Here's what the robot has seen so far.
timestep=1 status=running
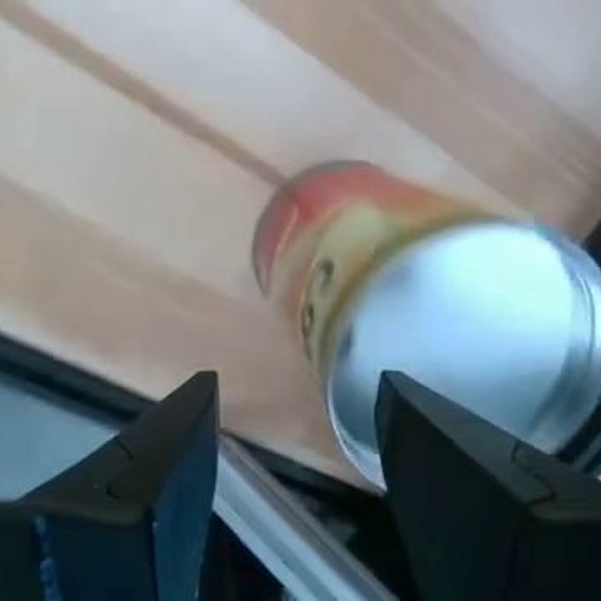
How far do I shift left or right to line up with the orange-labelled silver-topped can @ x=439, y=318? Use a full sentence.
The off-center distance of the orange-labelled silver-topped can @ x=439, y=318 from the gripper centerline is 1.4 inches right.

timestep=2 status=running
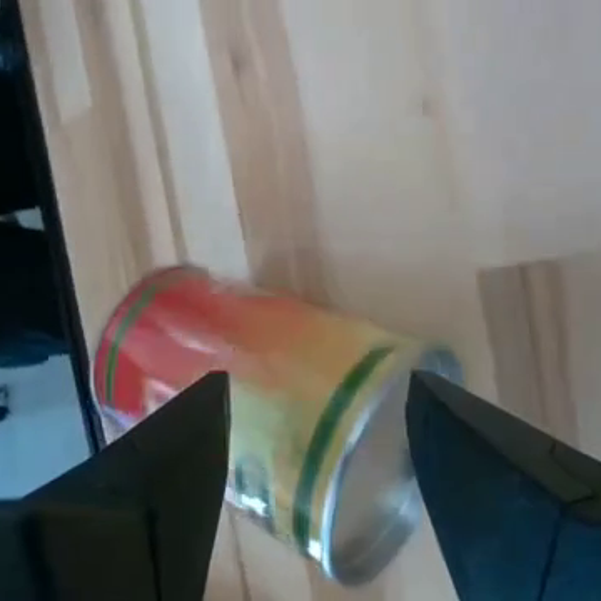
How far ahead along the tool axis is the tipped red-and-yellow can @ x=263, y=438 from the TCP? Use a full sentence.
To be level with the tipped red-and-yellow can @ x=263, y=438, the gripper must still advance 0.7 inches.

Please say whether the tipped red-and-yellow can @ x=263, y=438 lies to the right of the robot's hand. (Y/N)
N

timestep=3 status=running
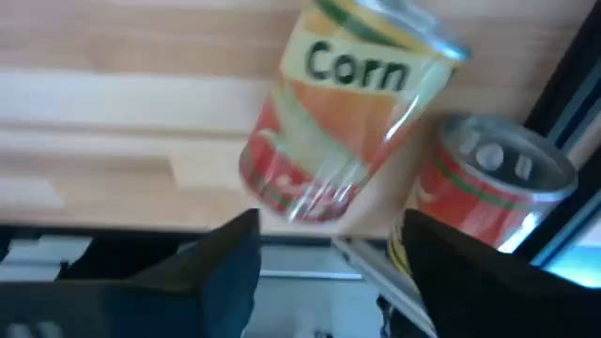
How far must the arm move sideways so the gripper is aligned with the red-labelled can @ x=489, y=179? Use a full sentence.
The arm's lateral step to align the jaws with the red-labelled can @ x=489, y=179 is 3.2 inches right.

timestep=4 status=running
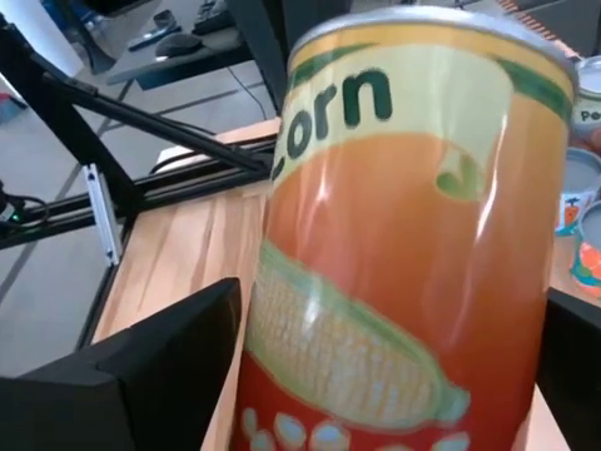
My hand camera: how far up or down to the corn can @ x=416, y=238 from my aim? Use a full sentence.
The vertical component of the corn can @ x=416, y=238's offset from the gripper axis, in the wrist image, is 1.2 inches up.

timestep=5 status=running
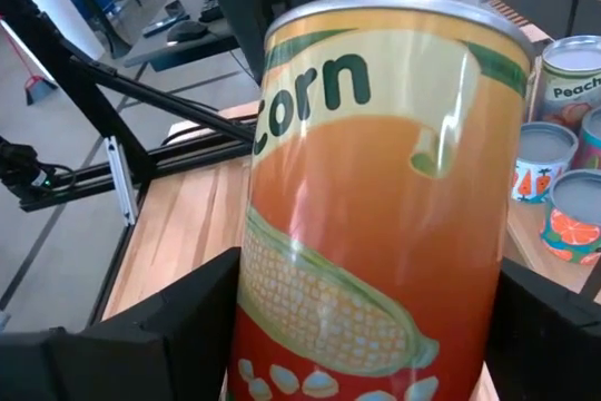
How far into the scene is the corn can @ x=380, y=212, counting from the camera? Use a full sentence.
The z-distance from the camera to the corn can @ x=380, y=212 is 2.7 inches.

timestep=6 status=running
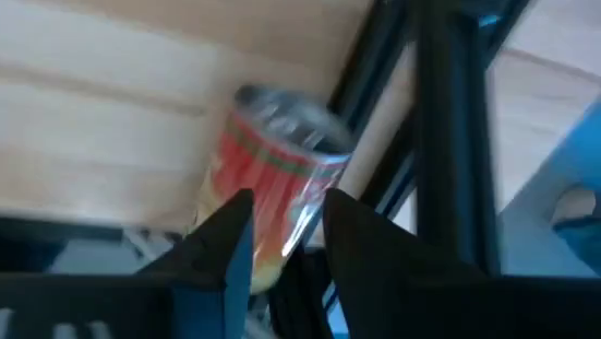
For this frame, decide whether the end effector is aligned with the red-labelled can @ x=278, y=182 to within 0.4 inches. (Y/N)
N

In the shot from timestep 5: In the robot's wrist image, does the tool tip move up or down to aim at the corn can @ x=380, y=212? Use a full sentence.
In the gripper's camera frame, the direction toward the corn can @ x=380, y=212 is up.

